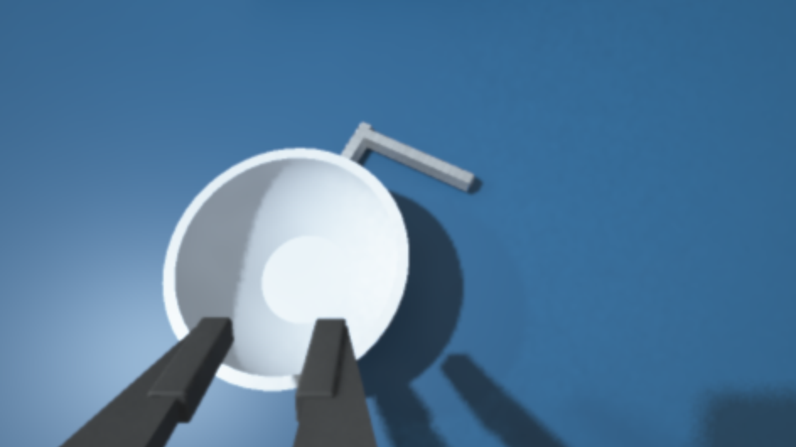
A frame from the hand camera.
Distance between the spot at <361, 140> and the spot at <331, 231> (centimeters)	4 centimetres
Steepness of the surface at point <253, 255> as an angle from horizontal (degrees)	39 degrees
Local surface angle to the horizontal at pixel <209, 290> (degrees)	54 degrees
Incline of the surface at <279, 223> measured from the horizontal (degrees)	41 degrees
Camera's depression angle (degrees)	69 degrees
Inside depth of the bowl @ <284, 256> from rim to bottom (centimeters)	3 centimetres
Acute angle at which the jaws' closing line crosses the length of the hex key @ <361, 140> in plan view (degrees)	28 degrees
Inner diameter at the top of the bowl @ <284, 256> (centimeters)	7 centimetres
